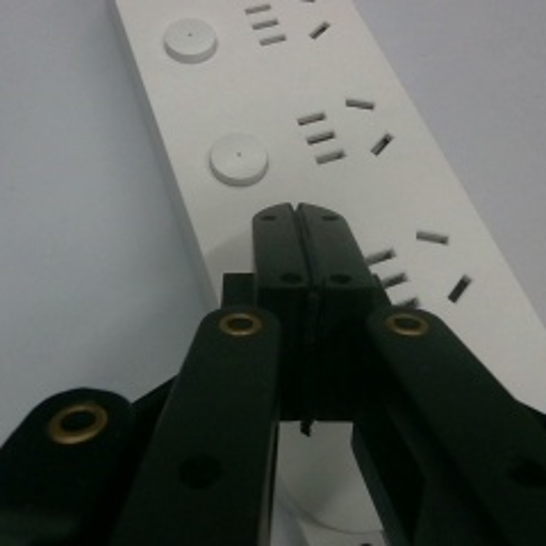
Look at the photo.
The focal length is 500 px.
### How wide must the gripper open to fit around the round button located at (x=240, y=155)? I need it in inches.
approximately 0.6 in

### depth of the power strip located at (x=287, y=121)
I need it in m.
approximately 0.133 m

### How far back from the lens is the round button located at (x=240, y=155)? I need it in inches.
approximately 5.0 in

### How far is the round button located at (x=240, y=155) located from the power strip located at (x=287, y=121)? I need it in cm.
approximately 1.8 cm

